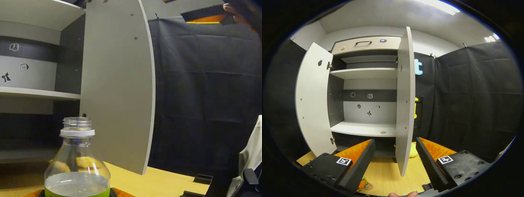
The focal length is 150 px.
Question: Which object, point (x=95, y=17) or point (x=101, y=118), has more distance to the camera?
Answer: point (x=95, y=17)

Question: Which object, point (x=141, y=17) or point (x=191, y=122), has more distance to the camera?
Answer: point (x=191, y=122)

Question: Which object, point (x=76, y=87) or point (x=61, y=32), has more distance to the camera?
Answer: point (x=61, y=32)

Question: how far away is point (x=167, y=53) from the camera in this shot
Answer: approximately 1.188 m

